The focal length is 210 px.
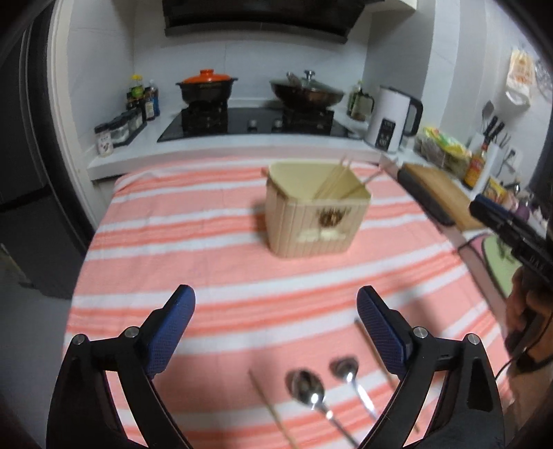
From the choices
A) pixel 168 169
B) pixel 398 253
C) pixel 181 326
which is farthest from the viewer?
pixel 168 169

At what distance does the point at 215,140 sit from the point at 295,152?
252mm

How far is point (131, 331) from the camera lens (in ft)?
0.213

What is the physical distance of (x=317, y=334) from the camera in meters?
0.279

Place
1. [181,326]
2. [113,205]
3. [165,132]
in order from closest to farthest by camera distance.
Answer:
[181,326], [113,205], [165,132]

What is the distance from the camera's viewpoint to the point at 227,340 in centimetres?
26.1

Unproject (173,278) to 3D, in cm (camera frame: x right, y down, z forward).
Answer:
(-16.8, 8.2, 32.1)

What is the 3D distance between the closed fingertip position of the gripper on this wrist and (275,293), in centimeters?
20.5

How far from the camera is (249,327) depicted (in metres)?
0.279

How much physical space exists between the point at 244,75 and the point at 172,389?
121.1 cm

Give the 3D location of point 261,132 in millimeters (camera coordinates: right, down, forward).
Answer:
(-45, -323, 670)

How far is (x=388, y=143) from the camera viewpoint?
0.657m

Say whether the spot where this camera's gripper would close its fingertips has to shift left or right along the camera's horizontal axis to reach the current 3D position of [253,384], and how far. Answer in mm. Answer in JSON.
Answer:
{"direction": "left", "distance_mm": 27}

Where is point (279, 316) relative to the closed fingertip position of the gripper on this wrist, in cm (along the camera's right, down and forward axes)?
(0.7, 9.4, 16.6)

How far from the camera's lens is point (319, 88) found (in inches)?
26.73

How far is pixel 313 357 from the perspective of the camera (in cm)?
25.3

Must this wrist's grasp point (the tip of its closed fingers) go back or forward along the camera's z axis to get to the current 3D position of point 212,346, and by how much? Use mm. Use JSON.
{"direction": "forward", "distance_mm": 122}

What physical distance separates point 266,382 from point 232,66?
47.33 inches

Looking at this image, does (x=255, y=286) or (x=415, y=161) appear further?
(x=415, y=161)

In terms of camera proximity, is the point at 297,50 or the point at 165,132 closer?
the point at 165,132

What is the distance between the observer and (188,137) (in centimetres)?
61.7

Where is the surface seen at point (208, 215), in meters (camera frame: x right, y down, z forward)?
(-0.138, -0.027, 0.435)

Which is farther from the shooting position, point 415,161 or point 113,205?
point 415,161

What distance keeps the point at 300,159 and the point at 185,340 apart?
57.9cm

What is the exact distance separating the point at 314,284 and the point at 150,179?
500mm

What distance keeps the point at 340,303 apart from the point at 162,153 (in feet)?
1.931

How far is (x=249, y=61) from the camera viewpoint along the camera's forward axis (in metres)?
0.834
